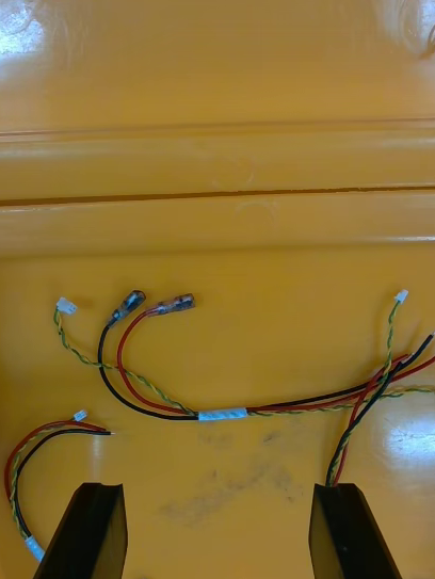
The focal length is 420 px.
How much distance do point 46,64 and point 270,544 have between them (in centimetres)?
26.4

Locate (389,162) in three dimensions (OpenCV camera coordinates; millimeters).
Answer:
(46, -34, 111)

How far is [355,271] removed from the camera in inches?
7.34

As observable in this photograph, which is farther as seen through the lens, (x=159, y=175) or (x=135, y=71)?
(x=135, y=71)

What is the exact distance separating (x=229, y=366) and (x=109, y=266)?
0.073 m

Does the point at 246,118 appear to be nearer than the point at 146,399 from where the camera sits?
Yes

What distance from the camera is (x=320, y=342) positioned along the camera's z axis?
0.197 metres

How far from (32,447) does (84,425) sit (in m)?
0.033

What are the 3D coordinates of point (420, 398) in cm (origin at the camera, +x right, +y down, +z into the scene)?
(10.1, 5.4, 20.7)

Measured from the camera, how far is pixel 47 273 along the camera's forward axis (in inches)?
7.41

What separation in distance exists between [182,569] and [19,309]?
18.0 centimetres

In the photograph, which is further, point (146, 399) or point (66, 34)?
point (146, 399)

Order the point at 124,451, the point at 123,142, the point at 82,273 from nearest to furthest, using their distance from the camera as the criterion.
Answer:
the point at 123,142, the point at 82,273, the point at 124,451

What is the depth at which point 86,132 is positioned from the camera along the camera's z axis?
16.8 centimetres

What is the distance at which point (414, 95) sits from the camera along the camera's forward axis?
0.163 m

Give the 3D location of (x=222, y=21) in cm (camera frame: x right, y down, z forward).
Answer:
(0.2, -9.9, 15.5)

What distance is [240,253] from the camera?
18.4 cm

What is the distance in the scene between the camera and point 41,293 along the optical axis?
191 mm

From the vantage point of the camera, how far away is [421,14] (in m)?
0.155

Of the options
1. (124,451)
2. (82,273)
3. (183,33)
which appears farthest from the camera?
(124,451)

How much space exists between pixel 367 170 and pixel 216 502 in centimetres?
19.4

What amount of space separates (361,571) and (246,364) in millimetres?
125

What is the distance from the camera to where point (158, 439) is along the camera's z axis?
0.216 metres
